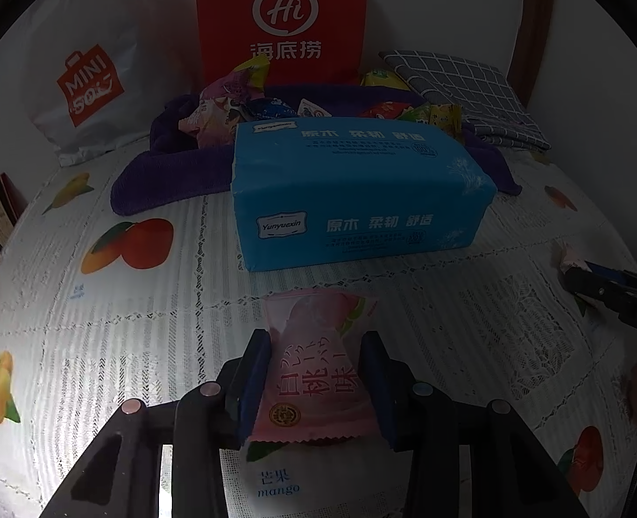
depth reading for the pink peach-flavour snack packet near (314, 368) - 10cm
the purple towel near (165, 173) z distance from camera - 18cm
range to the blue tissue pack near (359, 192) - 13cm
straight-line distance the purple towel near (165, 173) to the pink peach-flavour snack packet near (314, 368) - 18cm
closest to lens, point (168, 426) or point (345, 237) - point (168, 426)
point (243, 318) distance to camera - 13cm
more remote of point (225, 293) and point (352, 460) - point (225, 293)
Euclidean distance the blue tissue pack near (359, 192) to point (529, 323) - 14cm
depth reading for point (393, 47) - 39cm
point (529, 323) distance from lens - 13cm
